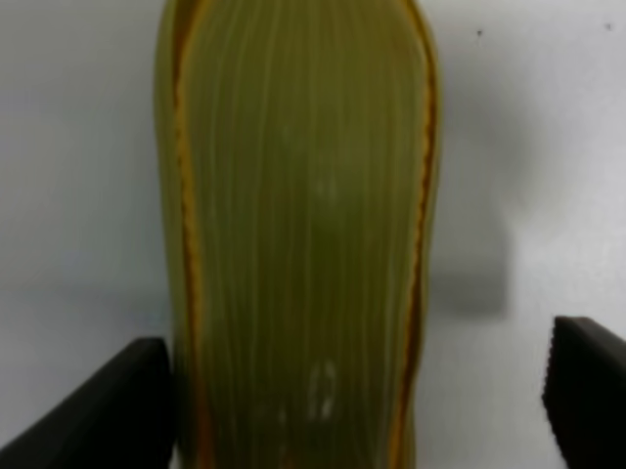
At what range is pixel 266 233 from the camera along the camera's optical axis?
0.295 feet

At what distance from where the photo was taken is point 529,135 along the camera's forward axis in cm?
12.3

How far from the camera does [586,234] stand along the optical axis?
0.423 ft

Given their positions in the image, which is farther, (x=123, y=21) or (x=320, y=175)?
(x=123, y=21)

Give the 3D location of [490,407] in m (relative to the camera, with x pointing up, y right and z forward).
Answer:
(-0.040, 0.043, 0.141)

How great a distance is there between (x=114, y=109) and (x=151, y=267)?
35mm

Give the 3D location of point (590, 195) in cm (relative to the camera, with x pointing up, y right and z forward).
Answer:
(0.9, 5.9, 12.7)

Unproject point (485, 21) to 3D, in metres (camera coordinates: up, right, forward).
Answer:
(0.043, 0.035, 0.118)

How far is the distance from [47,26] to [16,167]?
3.0 centimetres

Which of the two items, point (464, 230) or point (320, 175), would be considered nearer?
point (320, 175)

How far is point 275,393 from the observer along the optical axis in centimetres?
9.5

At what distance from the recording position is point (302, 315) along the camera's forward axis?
0.301 ft

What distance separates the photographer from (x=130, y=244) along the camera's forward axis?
0.13 meters

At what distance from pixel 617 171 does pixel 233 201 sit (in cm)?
8.4

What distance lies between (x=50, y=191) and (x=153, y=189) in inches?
0.85

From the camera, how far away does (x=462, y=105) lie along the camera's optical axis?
12.2 centimetres

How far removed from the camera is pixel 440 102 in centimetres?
12.3

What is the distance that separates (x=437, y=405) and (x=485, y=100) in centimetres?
7.1

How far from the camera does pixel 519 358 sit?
5.41 inches

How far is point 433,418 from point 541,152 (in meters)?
0.07

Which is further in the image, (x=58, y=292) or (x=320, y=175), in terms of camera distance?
(x=58, y=292)
